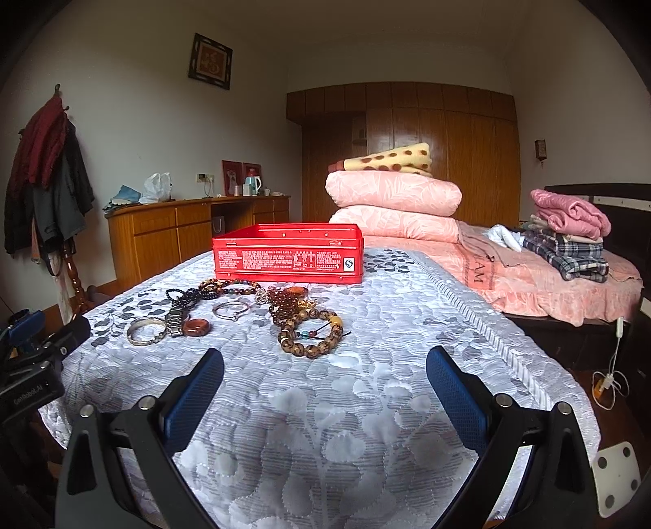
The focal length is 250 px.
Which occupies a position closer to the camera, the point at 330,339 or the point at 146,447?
the point at 146,447

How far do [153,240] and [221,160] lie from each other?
5.029ft

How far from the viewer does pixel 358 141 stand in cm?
358.2

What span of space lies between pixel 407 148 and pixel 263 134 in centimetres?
283.1

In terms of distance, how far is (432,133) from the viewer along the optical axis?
2937 mm

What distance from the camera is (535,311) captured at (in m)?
0.746

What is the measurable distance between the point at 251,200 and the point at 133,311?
2.357 m

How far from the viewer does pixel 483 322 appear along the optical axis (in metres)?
0.243

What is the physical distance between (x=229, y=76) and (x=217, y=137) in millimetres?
918

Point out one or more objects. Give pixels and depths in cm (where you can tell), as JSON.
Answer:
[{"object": "thin silver bangle", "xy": [231, 309]}, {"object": "white quilted bed cover", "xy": [366, 407], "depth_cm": 14.1}, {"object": "red-brown ring", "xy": [196, 327]}, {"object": "metal watch", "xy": [176, 320], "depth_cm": 24.2}, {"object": "red tin box", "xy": [288, 254], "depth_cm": 37.5}]

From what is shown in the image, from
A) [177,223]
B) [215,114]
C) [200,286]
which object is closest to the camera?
[200,286]

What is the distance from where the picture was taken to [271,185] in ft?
11.539

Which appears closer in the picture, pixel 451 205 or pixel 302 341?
pixel 302 341

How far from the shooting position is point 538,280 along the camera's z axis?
735mm

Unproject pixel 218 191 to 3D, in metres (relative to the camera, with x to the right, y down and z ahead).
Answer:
(-1.215, -0.982, 2.543)

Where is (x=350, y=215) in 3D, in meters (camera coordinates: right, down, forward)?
(0.122, -0.298, 1.186)

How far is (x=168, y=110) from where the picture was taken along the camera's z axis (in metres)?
1.643

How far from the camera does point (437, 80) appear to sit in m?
2.597
